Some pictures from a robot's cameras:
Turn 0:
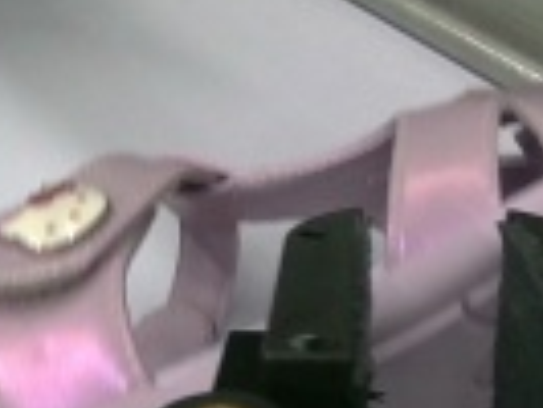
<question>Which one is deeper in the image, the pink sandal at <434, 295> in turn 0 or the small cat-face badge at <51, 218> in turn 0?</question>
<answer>The small cat-face badge is farther.</answer>
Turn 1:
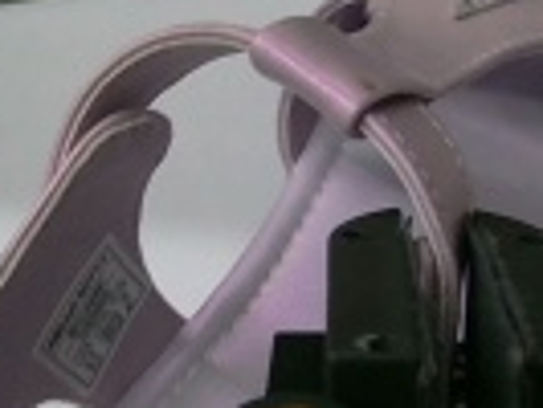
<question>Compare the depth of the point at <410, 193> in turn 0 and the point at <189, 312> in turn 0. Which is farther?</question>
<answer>Farther: the point at <189, 312> in turn 0</answer>
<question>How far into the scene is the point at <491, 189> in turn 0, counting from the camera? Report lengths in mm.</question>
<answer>The depth is 128 mm.</answer>
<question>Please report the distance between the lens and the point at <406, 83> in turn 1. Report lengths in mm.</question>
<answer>Roughly 114 mm.</answer>
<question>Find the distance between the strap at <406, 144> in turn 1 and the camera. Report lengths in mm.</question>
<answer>101 mm from the camera.</answer>
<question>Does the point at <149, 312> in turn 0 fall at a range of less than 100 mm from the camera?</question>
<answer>no</answer>
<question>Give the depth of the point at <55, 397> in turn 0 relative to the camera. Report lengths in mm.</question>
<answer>I'd say 128 mm.</answer>
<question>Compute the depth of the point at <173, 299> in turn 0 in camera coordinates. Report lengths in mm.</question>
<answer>Somewhere near 192 mm.</answer>
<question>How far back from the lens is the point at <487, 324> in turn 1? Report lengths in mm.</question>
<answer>Roughly 84 mm.</answer>
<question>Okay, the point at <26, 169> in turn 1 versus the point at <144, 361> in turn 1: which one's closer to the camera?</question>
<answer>That's the point at <144, 361> in turn 1.</answer>
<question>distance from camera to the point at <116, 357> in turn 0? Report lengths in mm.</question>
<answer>Roughly 131 mm from the viewpoint.</answer>
